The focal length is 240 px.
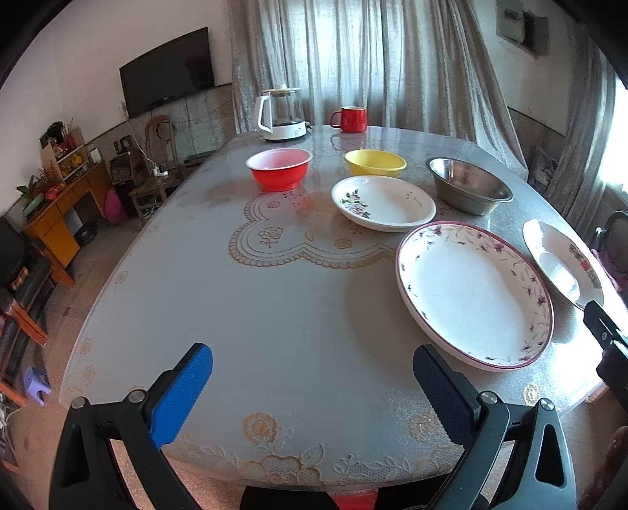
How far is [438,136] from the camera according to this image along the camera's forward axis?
709mm

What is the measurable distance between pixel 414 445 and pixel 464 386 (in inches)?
4.72

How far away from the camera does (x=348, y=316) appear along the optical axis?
0.226 metres

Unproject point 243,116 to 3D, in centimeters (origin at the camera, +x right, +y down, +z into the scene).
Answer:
(-53.0, -123.8, 155.4)

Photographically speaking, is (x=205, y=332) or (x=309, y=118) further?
(x=309, y=118)

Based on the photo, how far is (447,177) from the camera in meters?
0.381

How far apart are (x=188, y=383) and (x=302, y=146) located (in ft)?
2.118

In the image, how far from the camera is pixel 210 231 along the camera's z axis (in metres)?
0.336

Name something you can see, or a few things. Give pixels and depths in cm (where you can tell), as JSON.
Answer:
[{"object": "yellow bowl", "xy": [375, 162], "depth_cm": 43.4}, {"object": "TV", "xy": [169, 71]}, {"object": "small flowered dish", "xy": [383, 202], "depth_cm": 36.2}, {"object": "red mug", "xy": [351, 118], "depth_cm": 63.7}, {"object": "large pink-rimmed floral plate", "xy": [475, 294], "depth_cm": 21.2}, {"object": "steel bowl", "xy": [469, 190]}]

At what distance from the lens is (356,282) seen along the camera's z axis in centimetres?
25.5

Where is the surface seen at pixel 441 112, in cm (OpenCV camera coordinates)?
(96.9, -119.7, 129.7)

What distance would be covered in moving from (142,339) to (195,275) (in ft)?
0.343

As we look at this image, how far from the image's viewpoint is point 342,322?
222 millimetres

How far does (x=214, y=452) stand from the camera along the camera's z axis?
0.462 ft

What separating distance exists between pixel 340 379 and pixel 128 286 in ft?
0.992

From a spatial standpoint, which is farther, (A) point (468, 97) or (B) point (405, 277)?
(A) point (468, 97)

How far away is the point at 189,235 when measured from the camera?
33.6 cm
